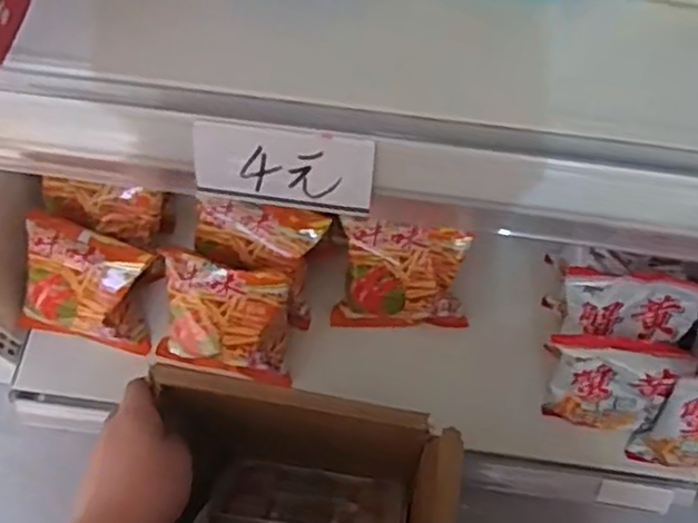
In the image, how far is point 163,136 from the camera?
12.62 inches

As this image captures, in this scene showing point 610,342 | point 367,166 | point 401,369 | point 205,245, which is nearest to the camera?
point 367,166

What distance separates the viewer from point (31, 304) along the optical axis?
0.779m

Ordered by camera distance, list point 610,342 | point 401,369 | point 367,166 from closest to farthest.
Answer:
point 367,166 → point 610,342 → point 401,369

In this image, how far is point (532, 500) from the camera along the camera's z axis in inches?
37.23

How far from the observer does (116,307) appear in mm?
749

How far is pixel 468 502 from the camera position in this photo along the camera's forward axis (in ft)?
3.150

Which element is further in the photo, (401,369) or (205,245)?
(401,369)

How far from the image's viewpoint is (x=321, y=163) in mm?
315

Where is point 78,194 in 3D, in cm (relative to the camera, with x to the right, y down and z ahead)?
(-27.6, -6.9, 76.9)

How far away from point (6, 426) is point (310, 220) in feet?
1.549

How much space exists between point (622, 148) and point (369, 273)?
0.460 meters

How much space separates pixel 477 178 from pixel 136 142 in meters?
0.147

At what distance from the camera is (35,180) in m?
0.782

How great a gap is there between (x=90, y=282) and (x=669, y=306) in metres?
0.557

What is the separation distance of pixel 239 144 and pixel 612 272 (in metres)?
0.503

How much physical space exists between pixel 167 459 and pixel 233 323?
0.218 m

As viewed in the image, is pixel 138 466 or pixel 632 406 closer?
pixel 138 466

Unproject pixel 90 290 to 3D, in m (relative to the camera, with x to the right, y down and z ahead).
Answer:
(-0.255, 0.029, 0.743)

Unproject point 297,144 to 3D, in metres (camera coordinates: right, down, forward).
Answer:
(-0.021, -0.049, 0.313)

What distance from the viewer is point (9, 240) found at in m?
0.785

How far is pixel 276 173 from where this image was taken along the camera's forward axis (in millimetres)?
322

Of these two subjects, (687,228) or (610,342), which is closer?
(687,228)
